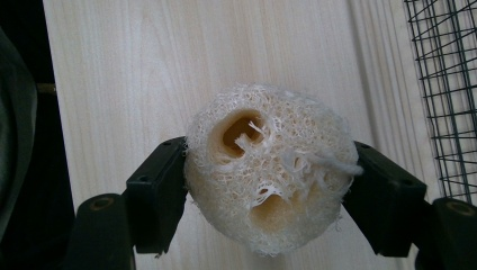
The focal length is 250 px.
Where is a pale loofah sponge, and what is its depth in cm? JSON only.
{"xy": [270, 169], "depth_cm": 7.9}
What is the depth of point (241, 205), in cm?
8.2
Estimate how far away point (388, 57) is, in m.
0.165
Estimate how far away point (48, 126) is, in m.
0.268
